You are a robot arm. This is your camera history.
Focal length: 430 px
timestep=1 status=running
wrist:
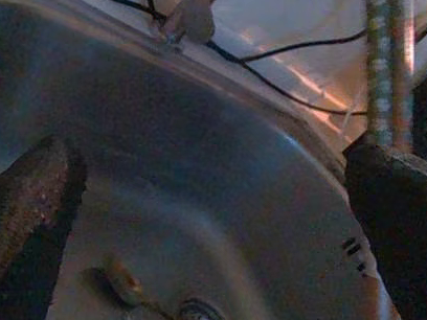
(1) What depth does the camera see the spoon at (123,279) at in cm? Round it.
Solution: About 41 cm
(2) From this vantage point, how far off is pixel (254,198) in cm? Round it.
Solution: About 56 cm
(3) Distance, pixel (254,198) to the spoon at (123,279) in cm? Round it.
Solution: About 21 cm
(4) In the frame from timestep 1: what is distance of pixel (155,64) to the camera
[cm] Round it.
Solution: About 40 cm
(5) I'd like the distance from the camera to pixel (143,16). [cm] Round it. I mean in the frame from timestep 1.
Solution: About 42 cm
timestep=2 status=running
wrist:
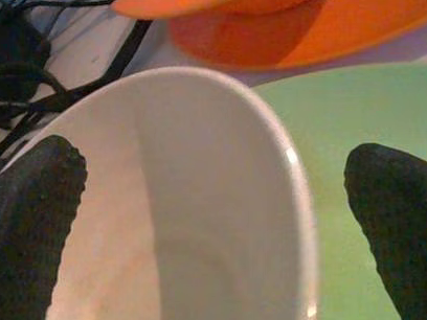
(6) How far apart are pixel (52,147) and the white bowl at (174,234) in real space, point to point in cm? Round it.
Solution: About 8 cm
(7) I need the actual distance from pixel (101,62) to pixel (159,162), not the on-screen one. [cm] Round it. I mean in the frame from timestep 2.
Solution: About 22 cm
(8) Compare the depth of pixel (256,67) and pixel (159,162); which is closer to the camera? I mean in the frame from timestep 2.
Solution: Pixel (159,162)
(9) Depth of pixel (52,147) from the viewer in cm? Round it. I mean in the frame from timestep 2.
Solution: About 9 cm
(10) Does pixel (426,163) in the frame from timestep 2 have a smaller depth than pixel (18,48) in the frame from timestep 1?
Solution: Yes
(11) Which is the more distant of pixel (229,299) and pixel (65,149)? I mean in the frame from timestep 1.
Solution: Pixel (229,299)
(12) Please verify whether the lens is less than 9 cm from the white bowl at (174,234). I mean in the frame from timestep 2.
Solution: No
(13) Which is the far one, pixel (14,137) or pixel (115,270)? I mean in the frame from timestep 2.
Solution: Pixel (14,137)
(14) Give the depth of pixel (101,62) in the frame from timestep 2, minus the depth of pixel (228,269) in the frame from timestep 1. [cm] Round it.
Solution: -20 cm
